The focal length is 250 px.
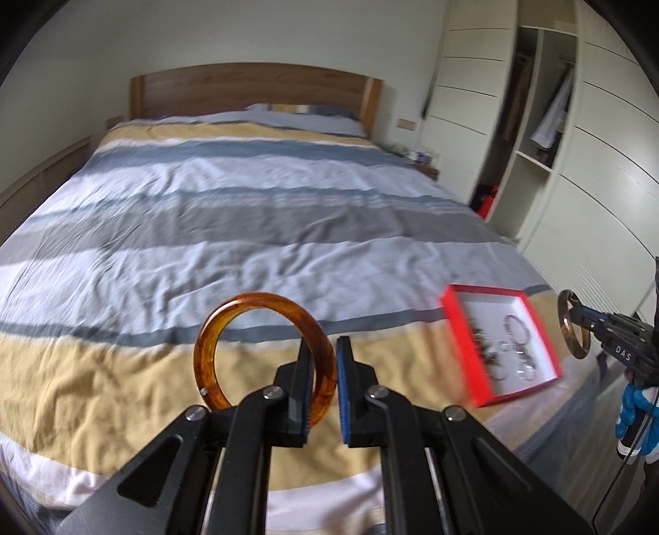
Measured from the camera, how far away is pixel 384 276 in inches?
16.57

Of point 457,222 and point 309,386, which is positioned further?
point 457,222

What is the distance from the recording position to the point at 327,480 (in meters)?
0.18

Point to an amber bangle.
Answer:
(263, 353)

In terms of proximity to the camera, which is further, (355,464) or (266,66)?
(266,66)

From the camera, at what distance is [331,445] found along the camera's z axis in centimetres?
21.3

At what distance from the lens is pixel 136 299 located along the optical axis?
0.29 m

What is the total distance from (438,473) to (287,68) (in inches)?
76.92

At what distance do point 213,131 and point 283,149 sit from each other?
19.16 inches

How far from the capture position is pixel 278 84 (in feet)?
4.40

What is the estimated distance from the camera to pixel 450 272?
1.530 ft

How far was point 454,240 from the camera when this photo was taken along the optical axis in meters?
0.57

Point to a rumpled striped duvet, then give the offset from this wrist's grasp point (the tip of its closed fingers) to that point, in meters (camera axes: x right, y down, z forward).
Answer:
[246, 230], offset (-0.153, -0.126, 0.335)

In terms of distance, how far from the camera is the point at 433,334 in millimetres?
347

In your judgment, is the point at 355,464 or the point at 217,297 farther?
the point at 217,297

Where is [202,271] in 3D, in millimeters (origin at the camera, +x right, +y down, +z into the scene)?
(-192, -9, 361)

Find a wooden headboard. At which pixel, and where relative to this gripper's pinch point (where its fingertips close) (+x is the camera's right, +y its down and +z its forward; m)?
(255, 86), offset (-0.479, -1.337, 1.183)

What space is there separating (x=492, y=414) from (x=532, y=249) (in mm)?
1241

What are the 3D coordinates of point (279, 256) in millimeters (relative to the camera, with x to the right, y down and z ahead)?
(-80, -35, 426)

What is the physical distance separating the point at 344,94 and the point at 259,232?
1.64 metres
